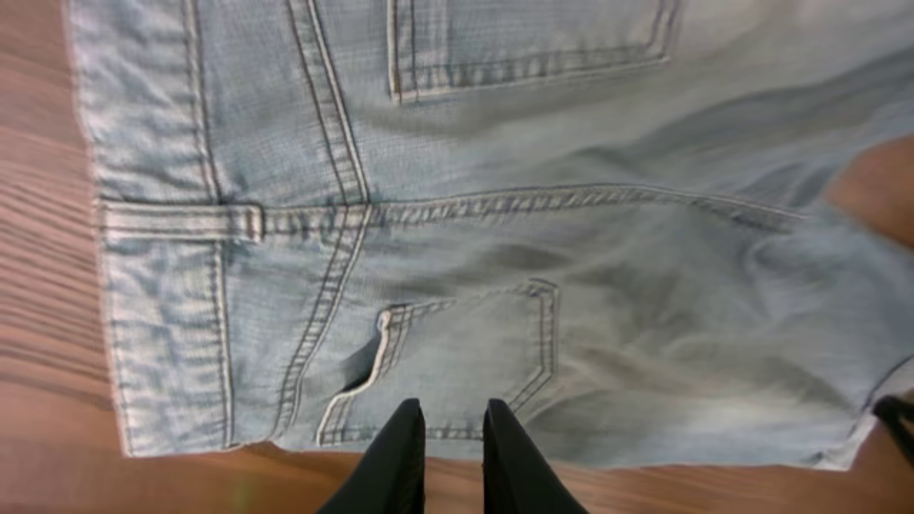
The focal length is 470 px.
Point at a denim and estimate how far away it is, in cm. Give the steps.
Position in the image: (459, 204)
Edges: (97, 234), (877, 234)
Size in pixels = 877 - 97 = 780 px
Real size ≈ 42.5 cm
Distance from the camera = focal length * real size / size in pixels = 470 * 42.5 / 780 = 25.6 cm
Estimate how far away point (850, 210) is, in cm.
27.1
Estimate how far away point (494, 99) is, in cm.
21.8
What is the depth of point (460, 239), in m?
0.251
